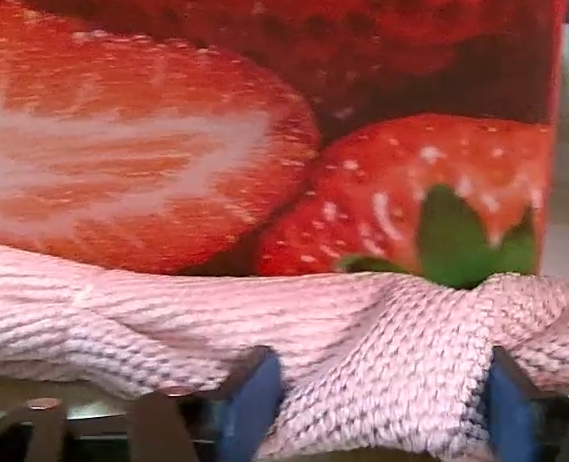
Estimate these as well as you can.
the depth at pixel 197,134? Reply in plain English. I'd estimate 17.0 centimetres.
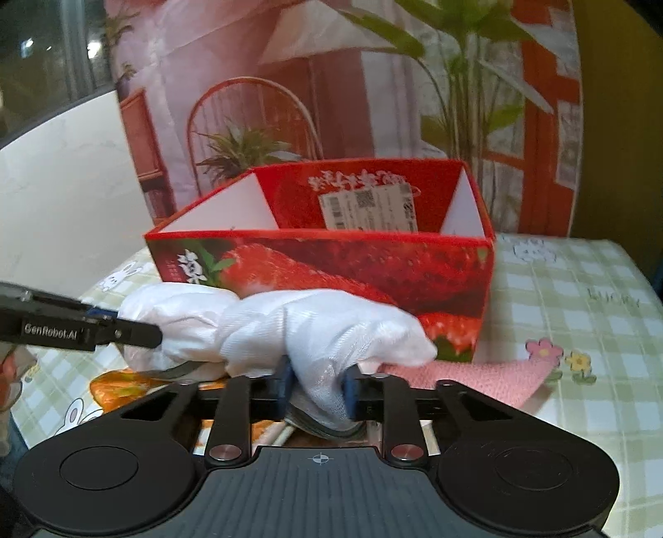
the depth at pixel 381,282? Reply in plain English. I'd estimate 20.8 centimetres.
